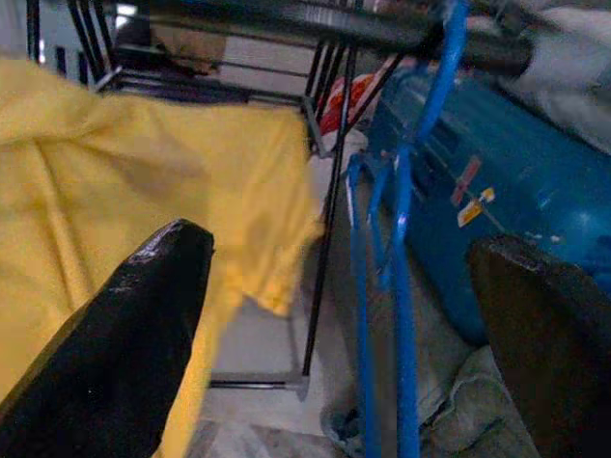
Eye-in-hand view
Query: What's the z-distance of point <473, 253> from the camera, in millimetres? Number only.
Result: 98
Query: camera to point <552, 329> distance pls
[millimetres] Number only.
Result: 70
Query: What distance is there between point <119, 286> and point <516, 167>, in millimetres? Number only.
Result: 501
